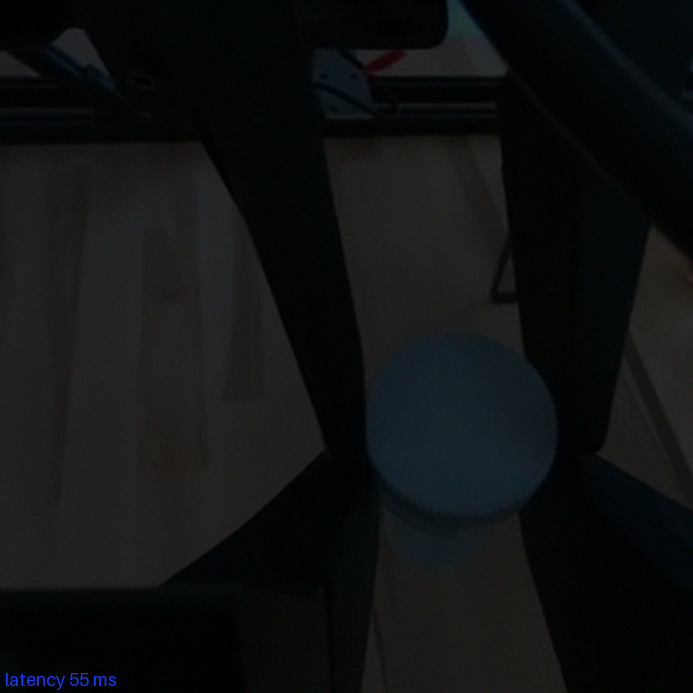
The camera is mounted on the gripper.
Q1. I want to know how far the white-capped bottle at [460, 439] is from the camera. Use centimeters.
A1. The white-capped bottle at [460, 439] is at a depth of 8.4 cm.

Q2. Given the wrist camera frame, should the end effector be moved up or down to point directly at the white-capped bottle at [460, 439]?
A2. In the wrist camera image, pointing straight at the white-capped bottle at [460, 439] requires the gripper to move up.

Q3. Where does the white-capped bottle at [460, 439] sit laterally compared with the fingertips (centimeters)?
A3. The left/right gap between the gripper fingers and the white-capped bottle at [460, 439] measures 0.3 cm left.

